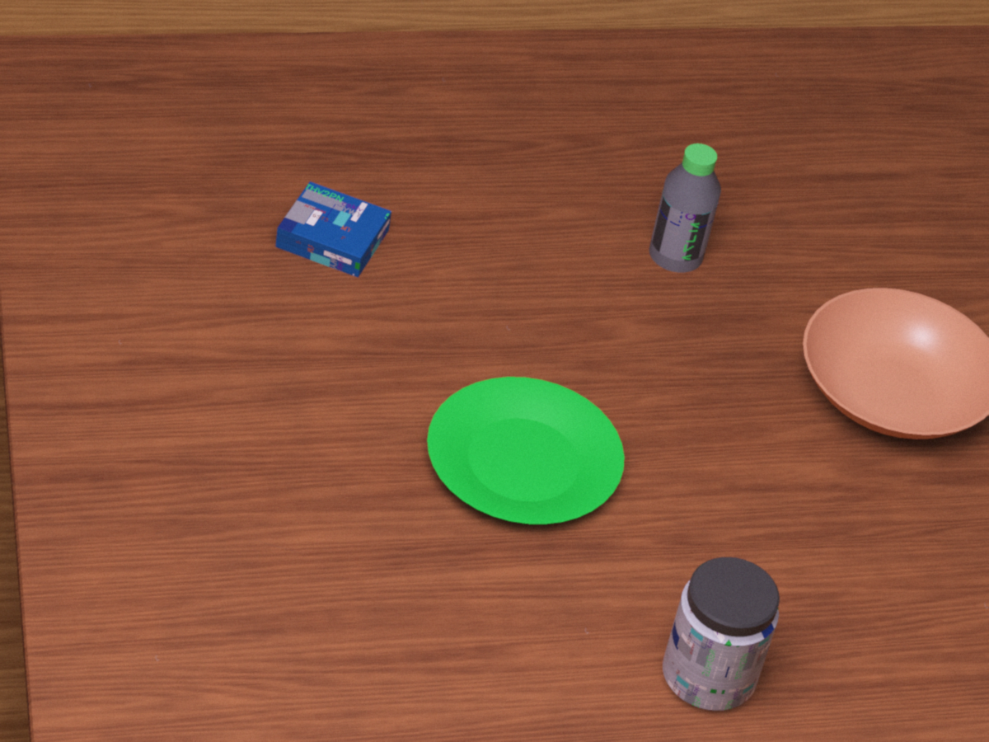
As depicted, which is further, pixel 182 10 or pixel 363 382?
pixel 182 10

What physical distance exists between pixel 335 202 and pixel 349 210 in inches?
0.63

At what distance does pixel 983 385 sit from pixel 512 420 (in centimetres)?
43.6

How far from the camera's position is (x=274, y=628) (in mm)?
2078

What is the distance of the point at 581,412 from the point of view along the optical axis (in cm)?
227.1

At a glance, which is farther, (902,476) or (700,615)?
(902,476)

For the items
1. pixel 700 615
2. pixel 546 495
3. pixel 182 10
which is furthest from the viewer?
pixel 182 10

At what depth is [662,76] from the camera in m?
2.640

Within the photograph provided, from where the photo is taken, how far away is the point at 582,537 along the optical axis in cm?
218.9

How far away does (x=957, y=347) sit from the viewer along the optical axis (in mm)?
2381

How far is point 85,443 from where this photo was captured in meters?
2.188

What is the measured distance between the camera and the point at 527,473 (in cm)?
222.6

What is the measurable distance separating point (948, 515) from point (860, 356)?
19.3 centimetres

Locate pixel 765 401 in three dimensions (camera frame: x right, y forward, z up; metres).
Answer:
(0.244, 2.331, -0.028)

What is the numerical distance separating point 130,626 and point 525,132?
0.732m

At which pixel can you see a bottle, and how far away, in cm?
(686, 211), 238.2 cm

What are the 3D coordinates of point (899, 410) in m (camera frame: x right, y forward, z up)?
(0.367, 2.340, -0.036)

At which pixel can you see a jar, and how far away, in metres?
[721,633], 2.009 metres

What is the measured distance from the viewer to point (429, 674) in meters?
2.066
